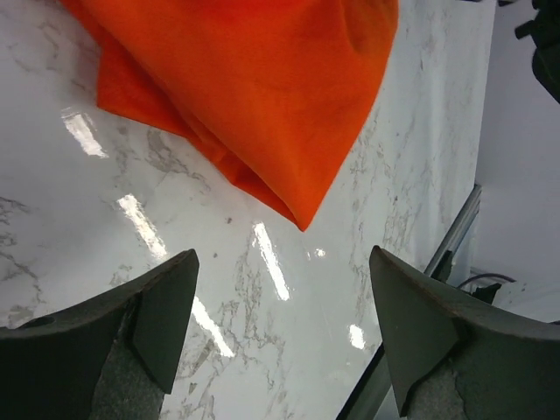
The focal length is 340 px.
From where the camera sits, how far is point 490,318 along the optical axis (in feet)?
0.24

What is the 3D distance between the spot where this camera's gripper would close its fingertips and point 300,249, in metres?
0.13

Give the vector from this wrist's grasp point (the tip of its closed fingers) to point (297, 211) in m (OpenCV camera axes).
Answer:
(0.009, -0.019, 0.046)

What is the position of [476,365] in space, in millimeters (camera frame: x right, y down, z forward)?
(37, 30, 65)

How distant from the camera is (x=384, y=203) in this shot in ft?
1.27

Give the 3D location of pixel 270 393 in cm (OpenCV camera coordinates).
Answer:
(-1.3, 16.2, 30.4)

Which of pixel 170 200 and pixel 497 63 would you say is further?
pixel 497 63

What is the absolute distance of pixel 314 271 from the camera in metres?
0.31

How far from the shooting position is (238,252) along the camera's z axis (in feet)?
0.74

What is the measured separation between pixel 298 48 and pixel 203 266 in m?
0.13

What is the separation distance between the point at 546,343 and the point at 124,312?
8.3 cm

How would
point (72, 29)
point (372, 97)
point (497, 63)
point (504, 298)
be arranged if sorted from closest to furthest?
point (72, 29)
point (372, 97)
point (504, 298)
point (497, 63)

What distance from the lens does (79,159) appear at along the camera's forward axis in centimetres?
13.9

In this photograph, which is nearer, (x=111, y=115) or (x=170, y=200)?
(x=111, y=115)

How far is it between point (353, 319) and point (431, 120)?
0.878 ft

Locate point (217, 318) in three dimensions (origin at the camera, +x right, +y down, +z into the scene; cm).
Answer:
(-4.5, 7.1, 22.7)

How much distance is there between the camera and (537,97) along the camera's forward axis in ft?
1.98

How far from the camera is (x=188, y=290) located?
133 mm

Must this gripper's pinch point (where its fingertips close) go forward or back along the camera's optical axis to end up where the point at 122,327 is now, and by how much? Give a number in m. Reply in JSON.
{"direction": "back", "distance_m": 0.069}

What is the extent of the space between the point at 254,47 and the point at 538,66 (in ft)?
0.79

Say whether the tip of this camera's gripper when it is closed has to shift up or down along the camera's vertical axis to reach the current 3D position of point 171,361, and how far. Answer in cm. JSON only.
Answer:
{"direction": "down", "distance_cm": 3.2}

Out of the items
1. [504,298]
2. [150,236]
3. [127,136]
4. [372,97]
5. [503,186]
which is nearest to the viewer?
[127,136]

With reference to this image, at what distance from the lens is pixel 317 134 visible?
189mm

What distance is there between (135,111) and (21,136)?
0.04 m

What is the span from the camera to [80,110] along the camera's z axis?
0.444ft

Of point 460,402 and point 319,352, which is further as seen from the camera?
point 319,352

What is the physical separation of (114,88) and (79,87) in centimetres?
1.6
